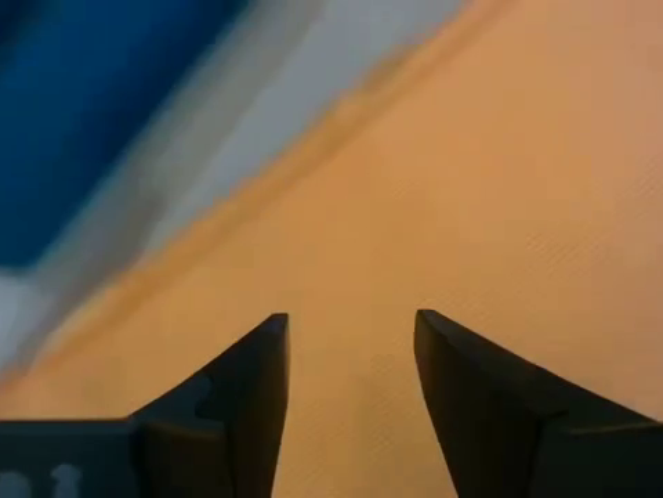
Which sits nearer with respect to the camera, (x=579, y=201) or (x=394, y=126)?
(x=579, y=201)

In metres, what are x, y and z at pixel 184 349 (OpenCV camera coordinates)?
(-0.056, 0.038, 0.166)

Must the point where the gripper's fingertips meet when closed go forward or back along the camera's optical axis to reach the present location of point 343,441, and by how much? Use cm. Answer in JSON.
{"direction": "forward", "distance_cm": 2.9}

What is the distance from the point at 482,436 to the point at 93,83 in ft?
0.656

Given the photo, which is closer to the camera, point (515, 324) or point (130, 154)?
point (515, 324)

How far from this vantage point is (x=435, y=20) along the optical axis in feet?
0.625

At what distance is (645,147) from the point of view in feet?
0.485

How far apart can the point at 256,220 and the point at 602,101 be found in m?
0.131

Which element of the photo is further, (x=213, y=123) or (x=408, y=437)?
(x=213, y=123)

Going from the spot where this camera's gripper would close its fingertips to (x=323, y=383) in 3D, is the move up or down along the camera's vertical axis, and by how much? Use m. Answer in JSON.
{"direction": "down", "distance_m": 0.024}

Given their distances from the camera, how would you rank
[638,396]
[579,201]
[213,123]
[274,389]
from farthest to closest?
[213,123], [579,201], [638,396], [274,389]

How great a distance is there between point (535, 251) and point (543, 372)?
80 millimetres

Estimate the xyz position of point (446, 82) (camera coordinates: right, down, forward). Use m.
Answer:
(0.045, -0.065, 0.178)

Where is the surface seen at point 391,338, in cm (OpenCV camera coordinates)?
(1.9, 2.9, 14.7)

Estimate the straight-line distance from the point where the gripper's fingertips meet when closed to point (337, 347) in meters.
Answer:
0.043

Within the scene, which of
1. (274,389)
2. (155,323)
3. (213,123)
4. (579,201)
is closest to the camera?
(274,389)

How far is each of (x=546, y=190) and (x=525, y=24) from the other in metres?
0.073

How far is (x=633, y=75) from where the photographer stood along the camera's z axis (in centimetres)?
15.8

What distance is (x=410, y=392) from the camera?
0.455 ft

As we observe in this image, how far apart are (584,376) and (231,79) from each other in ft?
0.613

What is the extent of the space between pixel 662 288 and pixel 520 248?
0.128ft

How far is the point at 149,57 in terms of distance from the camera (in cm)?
20.5

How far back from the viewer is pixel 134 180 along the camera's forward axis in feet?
0.675

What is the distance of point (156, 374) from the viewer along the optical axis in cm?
16.5

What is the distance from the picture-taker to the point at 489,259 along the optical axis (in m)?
0.148

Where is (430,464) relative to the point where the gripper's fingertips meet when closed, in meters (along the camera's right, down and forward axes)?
(0.024, 0.042, 0.020)

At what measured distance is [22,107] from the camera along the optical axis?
0.169 metres
